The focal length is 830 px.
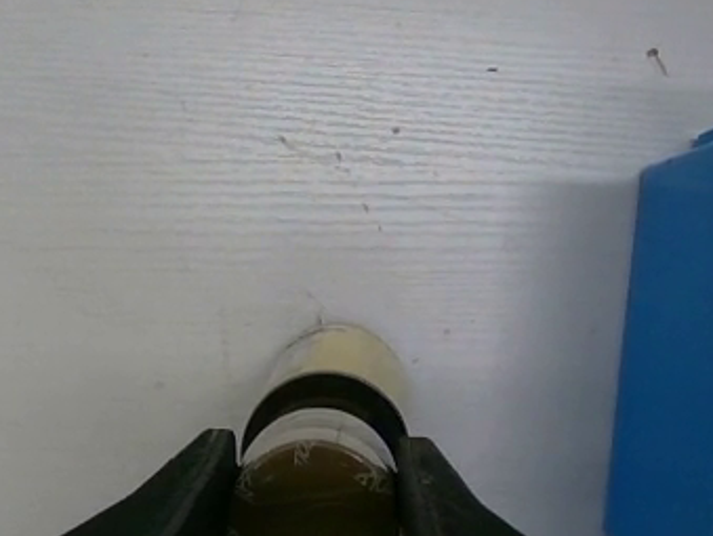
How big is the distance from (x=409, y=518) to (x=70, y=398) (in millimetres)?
191

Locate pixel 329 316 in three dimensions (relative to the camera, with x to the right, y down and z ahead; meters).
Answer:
(-0.009, 0.017, 0.279)

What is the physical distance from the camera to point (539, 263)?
28.1 centimetres

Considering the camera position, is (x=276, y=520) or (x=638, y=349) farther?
(x=638, y=349)

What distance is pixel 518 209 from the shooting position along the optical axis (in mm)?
281

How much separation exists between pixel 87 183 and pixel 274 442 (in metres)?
0.17

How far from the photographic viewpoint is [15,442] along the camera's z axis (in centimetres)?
27.6

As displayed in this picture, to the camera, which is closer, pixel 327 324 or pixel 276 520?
pixel 276 520

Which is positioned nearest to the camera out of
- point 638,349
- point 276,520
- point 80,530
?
point 80,530

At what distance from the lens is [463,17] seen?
0.28m

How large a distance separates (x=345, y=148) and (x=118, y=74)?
3.07 inches

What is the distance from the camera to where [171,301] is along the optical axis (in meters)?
0.28

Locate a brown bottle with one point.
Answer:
[314,526]

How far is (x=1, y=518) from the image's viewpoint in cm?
27.6

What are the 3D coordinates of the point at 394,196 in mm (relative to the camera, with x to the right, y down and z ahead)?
(13, -23, 280)

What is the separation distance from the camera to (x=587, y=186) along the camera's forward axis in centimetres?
28.1

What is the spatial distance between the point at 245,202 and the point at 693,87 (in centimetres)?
15.4

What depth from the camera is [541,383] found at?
281 millimetres
